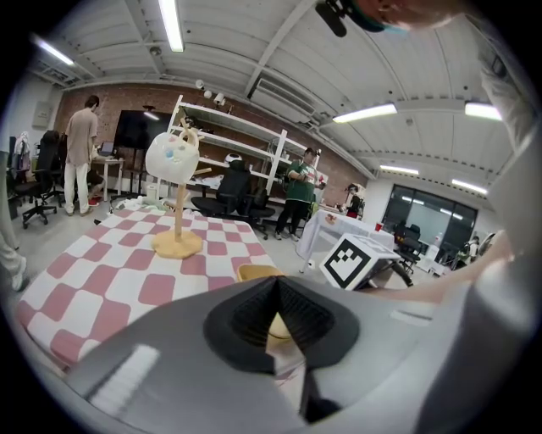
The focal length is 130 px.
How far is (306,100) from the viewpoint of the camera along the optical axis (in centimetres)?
197.5

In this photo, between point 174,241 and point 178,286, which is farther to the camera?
point 174,241

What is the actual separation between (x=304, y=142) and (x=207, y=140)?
7.653 feet

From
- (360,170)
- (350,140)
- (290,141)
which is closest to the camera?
(290,141)

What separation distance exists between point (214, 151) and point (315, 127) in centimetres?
236.0

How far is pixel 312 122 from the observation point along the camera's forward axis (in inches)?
101.62

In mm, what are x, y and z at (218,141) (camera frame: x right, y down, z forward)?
(-1012, -1365, 2053)

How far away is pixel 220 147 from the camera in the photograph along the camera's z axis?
232.4 centimetres

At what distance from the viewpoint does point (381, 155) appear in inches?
111.40

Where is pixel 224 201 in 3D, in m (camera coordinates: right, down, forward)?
(-0.687, -0.211, 1.748)

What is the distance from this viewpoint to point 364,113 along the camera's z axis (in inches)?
56.27

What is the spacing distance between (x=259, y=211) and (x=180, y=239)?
4.930 ft

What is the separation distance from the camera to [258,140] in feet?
8.515

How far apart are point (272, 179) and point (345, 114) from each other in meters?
1.799

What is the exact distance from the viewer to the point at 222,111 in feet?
6.082

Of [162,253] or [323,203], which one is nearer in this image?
[162,253]

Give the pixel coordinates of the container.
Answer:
(254, 272)

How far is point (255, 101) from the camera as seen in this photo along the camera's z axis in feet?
6.968
